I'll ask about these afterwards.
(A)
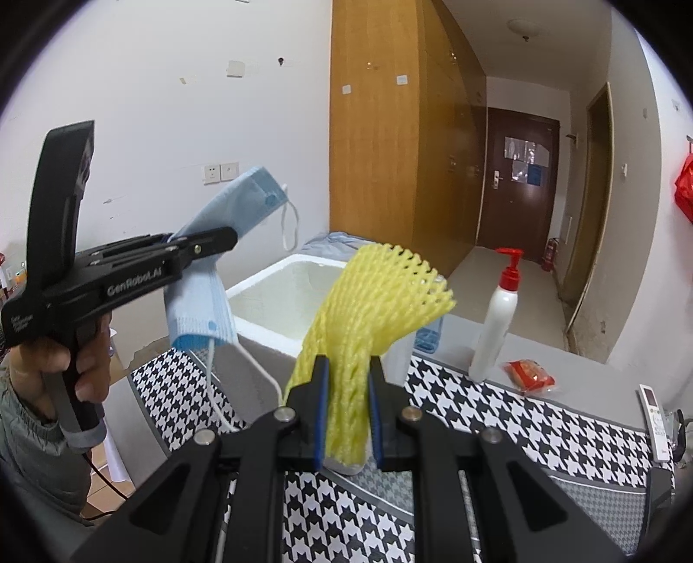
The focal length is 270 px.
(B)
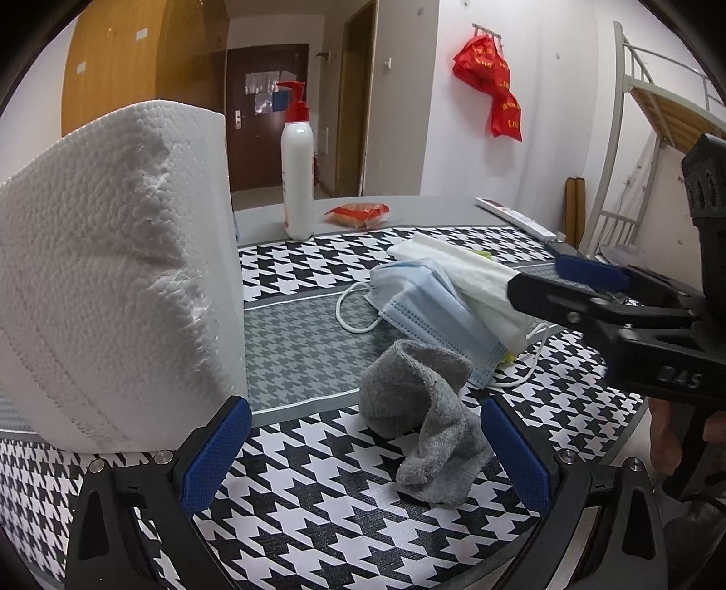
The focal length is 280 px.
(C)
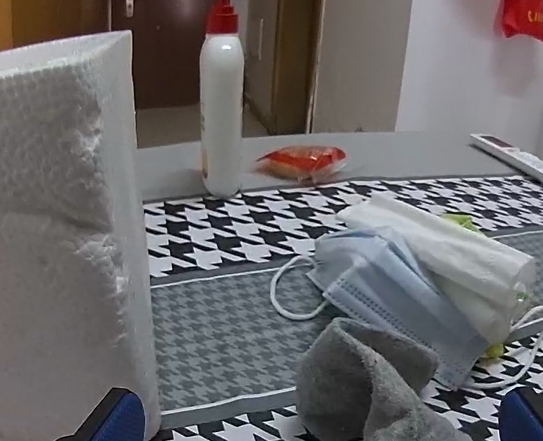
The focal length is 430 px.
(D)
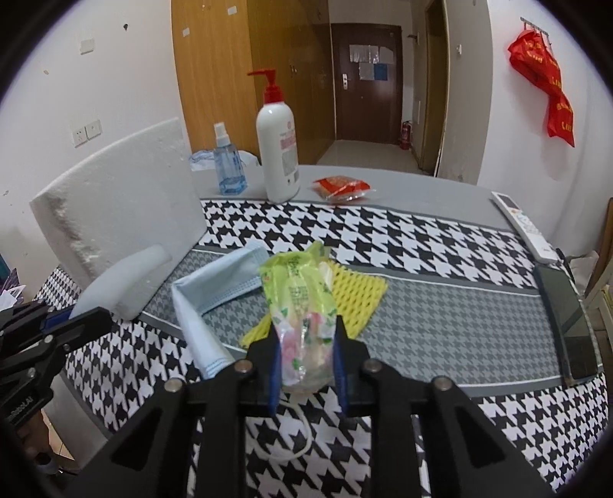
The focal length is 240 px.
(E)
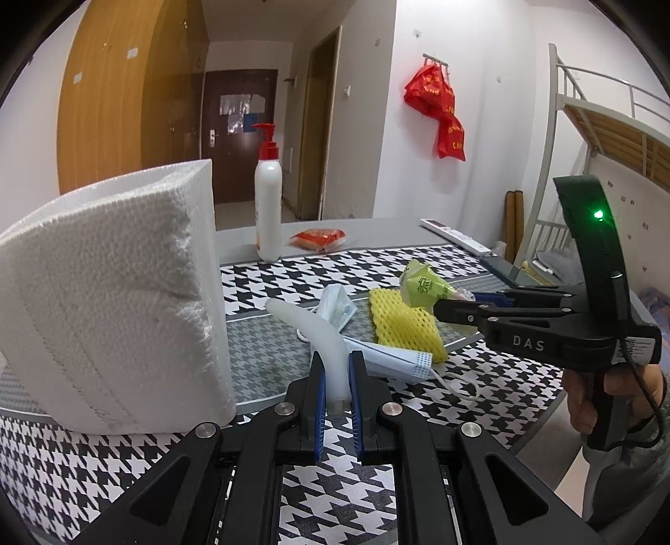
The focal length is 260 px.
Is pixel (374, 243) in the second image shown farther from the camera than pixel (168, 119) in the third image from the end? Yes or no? No.
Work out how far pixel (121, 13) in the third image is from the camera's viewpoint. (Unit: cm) 327.2 centimeters.
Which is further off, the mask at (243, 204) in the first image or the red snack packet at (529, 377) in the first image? The red snack packet.
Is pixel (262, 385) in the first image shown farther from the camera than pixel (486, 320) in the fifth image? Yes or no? Yes.
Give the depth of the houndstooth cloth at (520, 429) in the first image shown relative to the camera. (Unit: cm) 26.7 centimeters.
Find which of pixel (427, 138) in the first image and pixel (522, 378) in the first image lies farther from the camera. Pixel (427, 138) in the first image.
